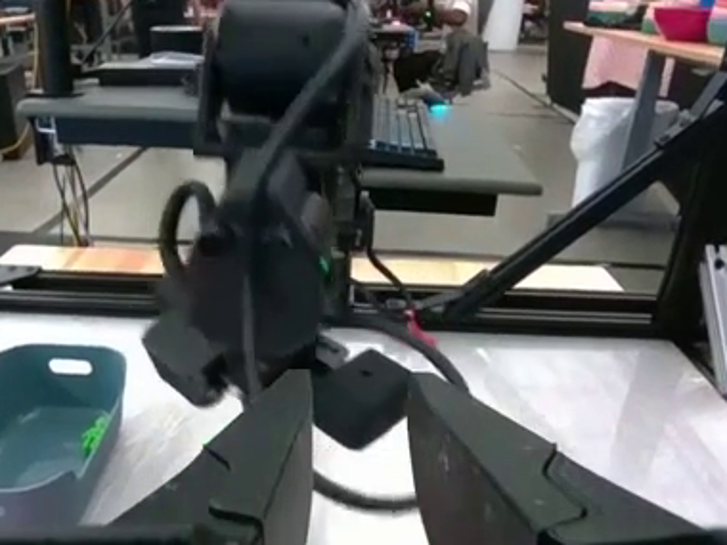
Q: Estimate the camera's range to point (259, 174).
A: It's roughly 24.2cm from the lens.
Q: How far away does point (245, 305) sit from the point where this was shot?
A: The depth is 26.1cm.
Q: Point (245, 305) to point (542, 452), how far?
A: ~19.8cm
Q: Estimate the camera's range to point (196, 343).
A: That's 31.3cm.
